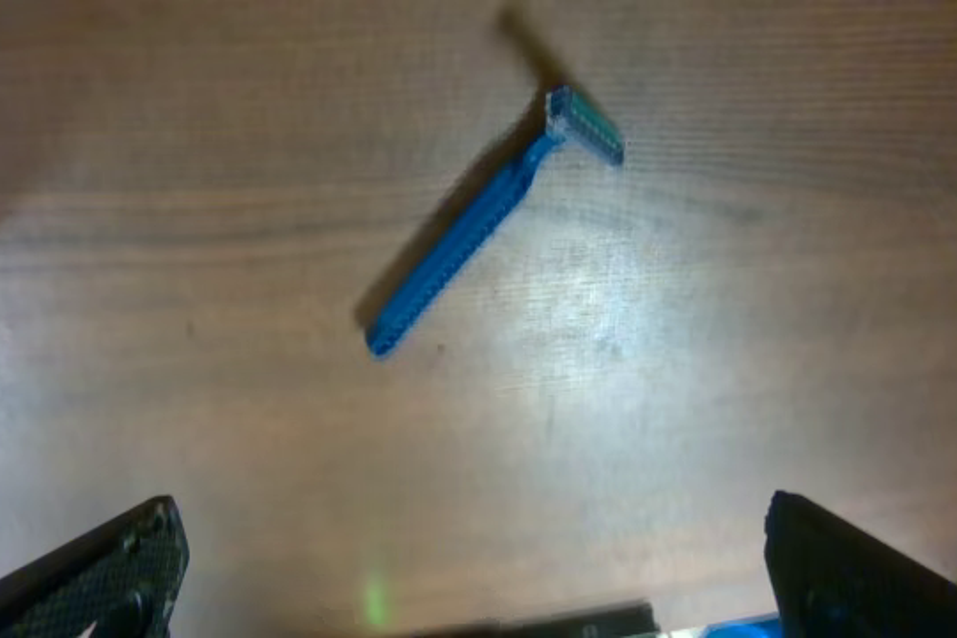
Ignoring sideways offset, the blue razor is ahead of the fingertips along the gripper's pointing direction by 10.0 centimeters.
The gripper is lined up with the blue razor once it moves 3.2 centimeters to the right and 5.3 centimeters up.
